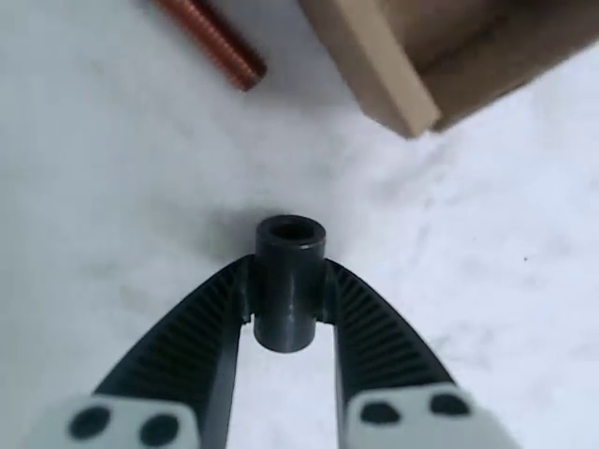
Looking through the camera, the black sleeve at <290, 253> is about 114 mm away.
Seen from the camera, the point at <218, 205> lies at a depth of 137 mm.
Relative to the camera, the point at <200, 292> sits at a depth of 112 mm.
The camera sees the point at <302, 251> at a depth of 114 mm.
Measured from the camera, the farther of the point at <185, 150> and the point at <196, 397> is the point at <185, 150>.
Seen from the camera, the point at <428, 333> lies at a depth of 157 mm.
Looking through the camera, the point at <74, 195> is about 132 mm away.
